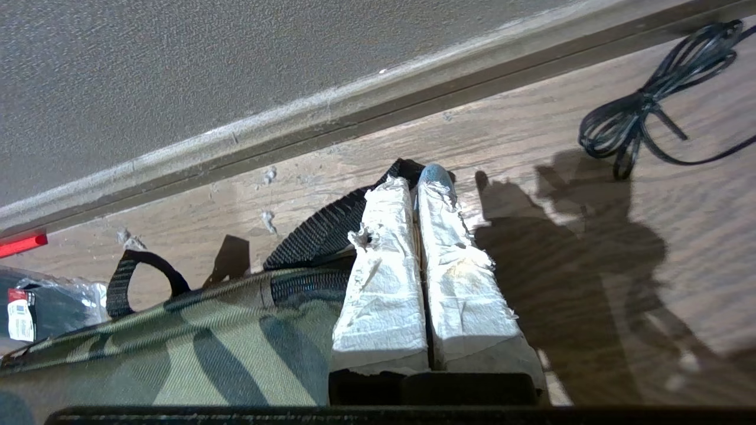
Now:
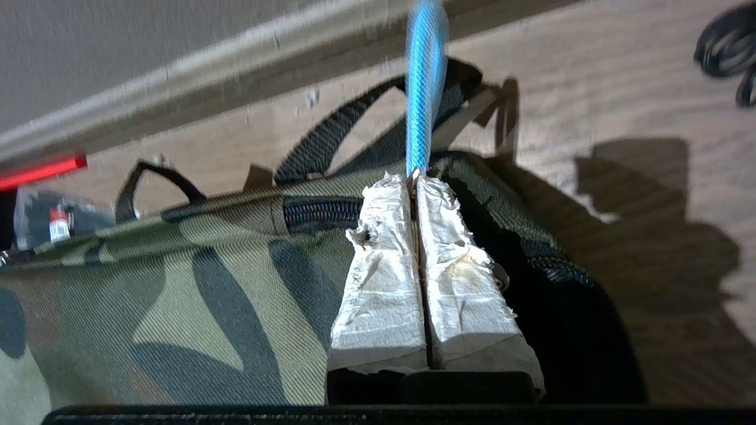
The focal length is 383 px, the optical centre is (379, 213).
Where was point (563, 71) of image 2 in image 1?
[482, 153]
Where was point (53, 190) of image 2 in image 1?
[10, 268]
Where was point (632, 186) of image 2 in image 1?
[545, 245]
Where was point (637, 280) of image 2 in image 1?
[557, 323]
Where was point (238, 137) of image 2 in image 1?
[203, 212]
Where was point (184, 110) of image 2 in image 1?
[149, 191]
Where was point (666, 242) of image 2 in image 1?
[575, 290]
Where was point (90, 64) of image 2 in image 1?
[60, 165]
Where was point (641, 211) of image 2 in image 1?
[554, 265]
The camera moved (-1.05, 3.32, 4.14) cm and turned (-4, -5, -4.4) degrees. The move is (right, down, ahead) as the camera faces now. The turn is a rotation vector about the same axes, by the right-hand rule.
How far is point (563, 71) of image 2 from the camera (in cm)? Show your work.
Same point in image 1: (482, 153)
Lens distortion: small
Corrected for the turn = (482, 153) rotated by (4, 5, 4.4) degrees = (526, 133)
Parallax in y = 133 - 71 = 62 px
Pixels from centre = 133 - 213 = -80 px
Depth = (focal length × move down - pixels from centre × move ahead) / parallax = (383 × 3.32 - (-80) × 4.14) / 62 = (1271.56 - (-331.2)) / 62 = 1602.76 / 62 = 25.9 cm
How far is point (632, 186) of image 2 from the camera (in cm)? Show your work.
Same point in image 1: (545, 245)
Lens distortion: small
Corrected for the turn = (545, 245) rotated by (4, 5, 4.4) degrees = (583, 233)
Parallax in x = 583 - 632 = -49 px
Pixels from centre = 583 - 379 = 204 px
Depth = (focal length × move right - pixels from centre × move ahead) / parallax = (383 × (-1.05) - 204 × 4.14) / (-49) = (-402.15 - 844.56) / (-49) = -1246.71 / (-49) = 25.4 cm
